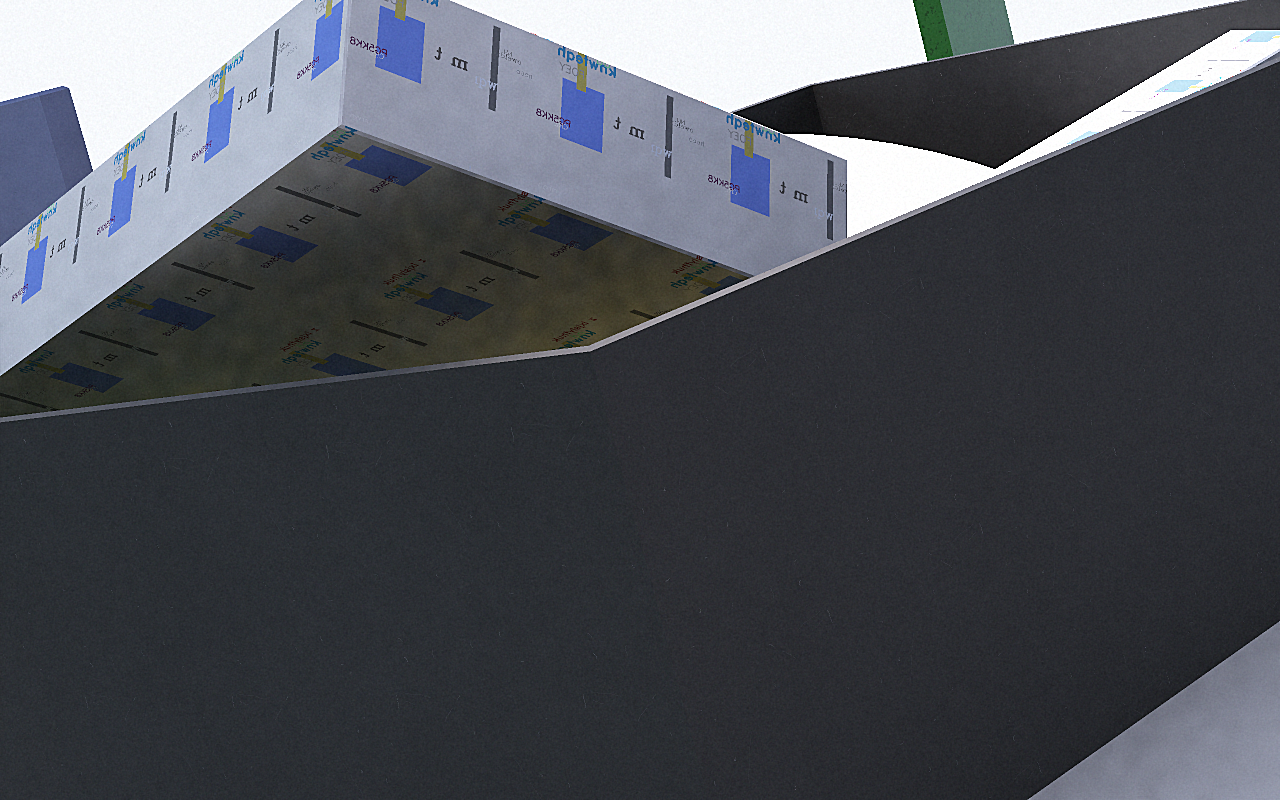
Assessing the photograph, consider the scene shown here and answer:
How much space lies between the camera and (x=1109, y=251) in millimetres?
871

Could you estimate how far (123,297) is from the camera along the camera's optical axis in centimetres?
91.1

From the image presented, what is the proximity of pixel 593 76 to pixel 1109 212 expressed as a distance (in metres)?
0.162

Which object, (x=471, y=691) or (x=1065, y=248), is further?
(x=1065, y=248)

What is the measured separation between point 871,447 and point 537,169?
13.9 centimetres

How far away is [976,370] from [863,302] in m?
0.053

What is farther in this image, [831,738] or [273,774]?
[273,774]

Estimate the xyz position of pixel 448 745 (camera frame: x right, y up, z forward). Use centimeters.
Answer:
(-5.2, -9.4, 78.2)

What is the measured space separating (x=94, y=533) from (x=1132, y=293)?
0.324m

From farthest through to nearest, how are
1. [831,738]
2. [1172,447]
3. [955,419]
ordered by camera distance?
[1172,447] → [955,419] → [831,738]

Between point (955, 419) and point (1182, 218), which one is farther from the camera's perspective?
point (1182, 218)

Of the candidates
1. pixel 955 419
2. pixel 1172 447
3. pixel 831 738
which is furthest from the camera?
pixel 1172 447

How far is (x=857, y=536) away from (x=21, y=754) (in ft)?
1.011

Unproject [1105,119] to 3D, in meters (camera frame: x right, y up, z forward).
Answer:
(0.183, 0.110, 1.128)

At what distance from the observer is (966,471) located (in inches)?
31.90

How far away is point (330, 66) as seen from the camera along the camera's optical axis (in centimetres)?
82.0

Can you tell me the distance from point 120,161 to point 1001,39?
103.89 inches

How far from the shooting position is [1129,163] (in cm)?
88.2

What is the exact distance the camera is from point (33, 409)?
0.995m

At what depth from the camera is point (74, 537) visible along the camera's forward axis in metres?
0.869

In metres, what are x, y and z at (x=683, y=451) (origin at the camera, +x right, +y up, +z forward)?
(0.011, -0.013, 0.725)

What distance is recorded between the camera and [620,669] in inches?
28.71

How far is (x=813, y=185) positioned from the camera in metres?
0.913
